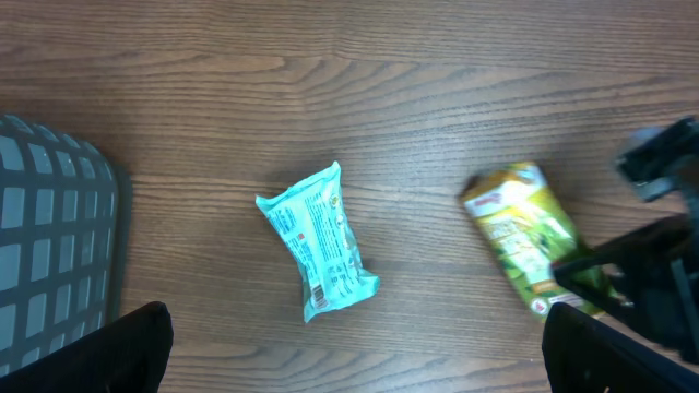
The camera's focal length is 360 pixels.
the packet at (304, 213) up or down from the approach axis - Down
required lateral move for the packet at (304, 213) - Left
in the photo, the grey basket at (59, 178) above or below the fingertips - Above
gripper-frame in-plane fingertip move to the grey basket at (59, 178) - 19.7 cm left, then 2.1 cm down
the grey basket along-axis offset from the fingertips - 14.7 cm
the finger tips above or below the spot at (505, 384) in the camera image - Above
